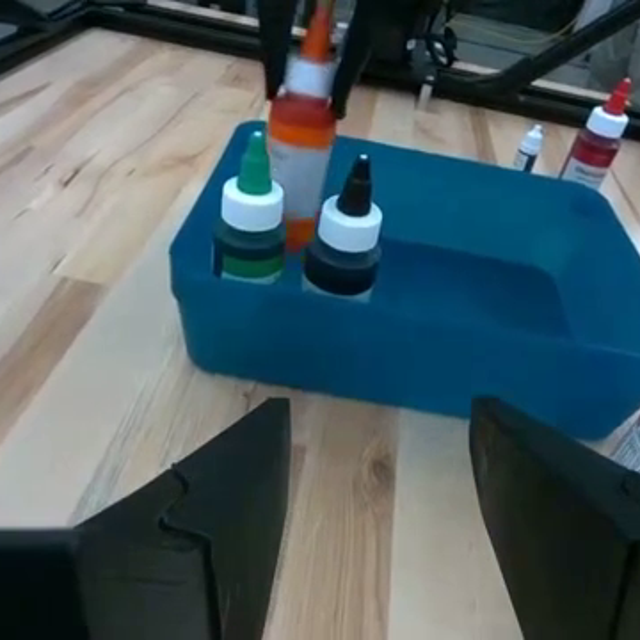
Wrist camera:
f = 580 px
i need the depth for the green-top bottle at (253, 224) ~25.3 cm
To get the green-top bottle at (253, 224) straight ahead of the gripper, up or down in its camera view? Up
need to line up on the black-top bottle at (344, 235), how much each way 0.6 cm left, 0.7 cm up
